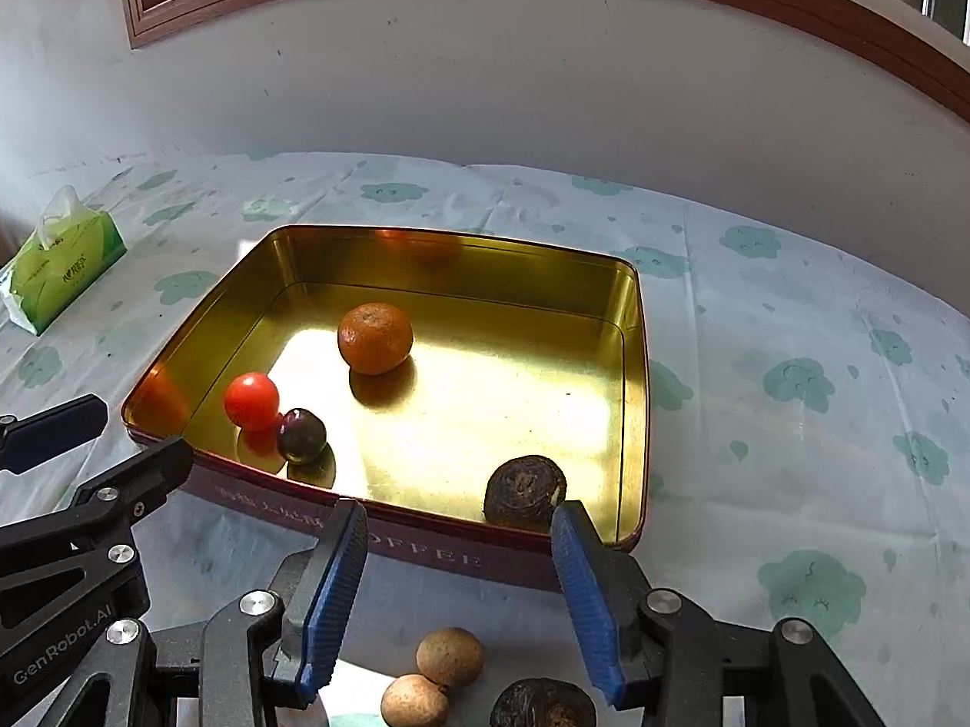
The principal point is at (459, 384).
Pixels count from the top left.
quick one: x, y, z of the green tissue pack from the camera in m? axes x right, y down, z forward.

(-0.370, -0.143, 0.326)

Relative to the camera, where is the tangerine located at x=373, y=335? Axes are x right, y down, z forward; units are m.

(-0.045, -0.029, 0.246)

